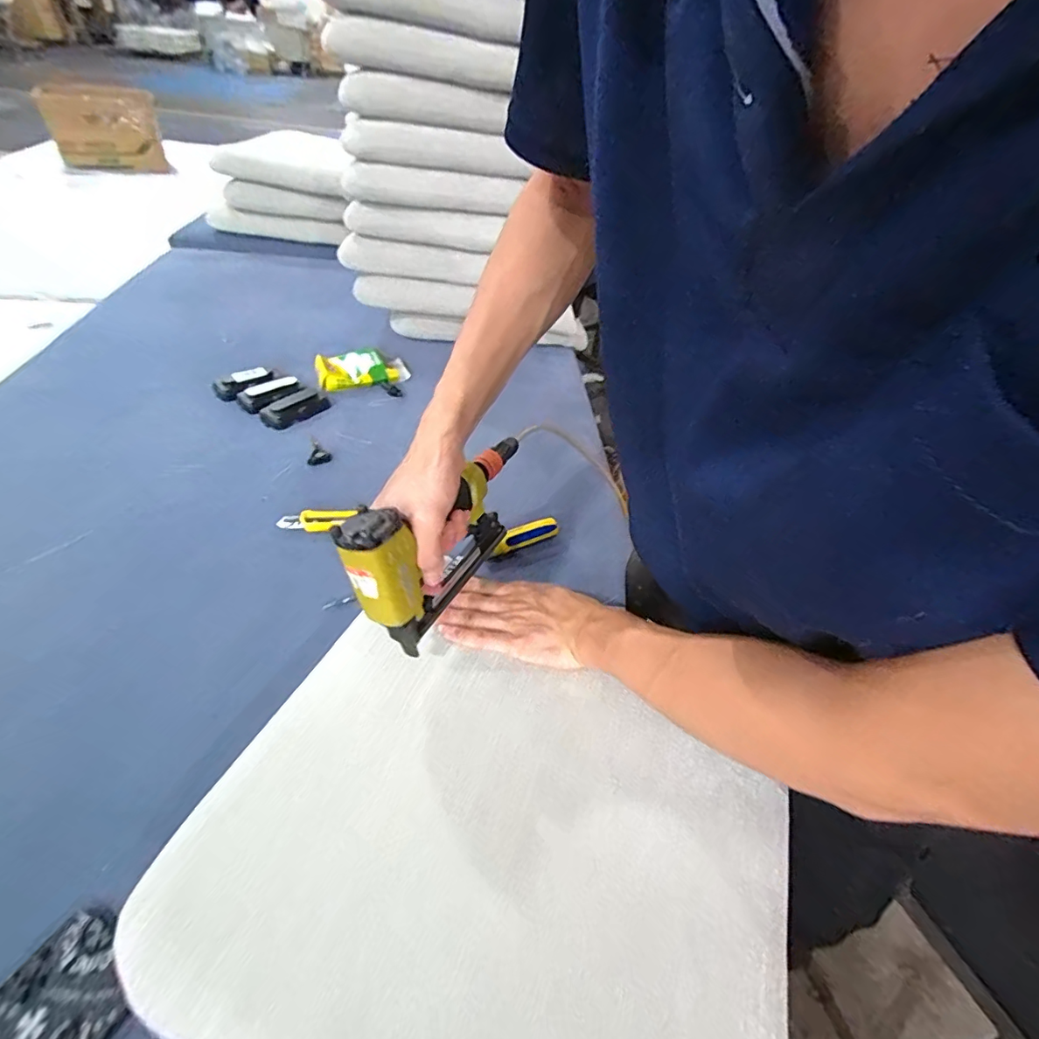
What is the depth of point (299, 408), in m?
0.832
